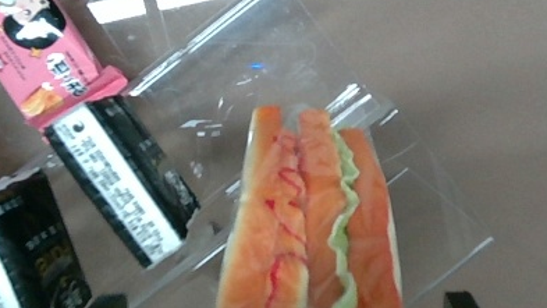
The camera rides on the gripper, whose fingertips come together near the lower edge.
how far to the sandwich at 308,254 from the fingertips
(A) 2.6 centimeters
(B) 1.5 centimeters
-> B
